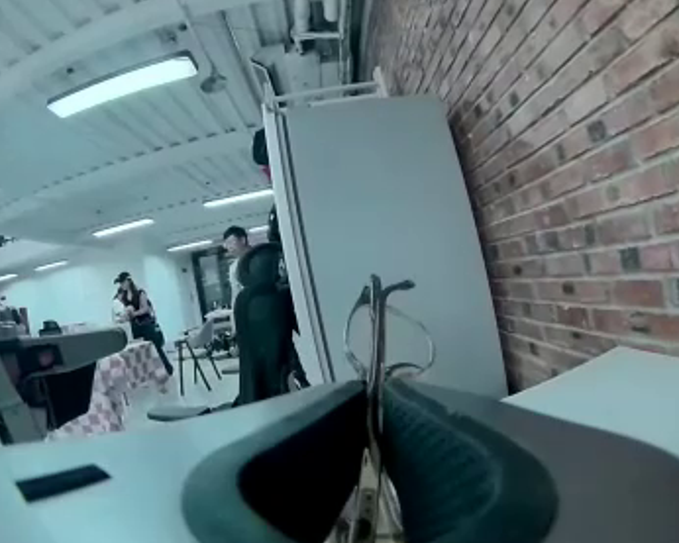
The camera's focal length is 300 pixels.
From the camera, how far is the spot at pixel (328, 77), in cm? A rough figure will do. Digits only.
203
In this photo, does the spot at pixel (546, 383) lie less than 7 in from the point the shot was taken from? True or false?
False
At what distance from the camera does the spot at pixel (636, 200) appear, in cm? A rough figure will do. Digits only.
33
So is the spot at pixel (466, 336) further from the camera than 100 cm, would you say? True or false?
False
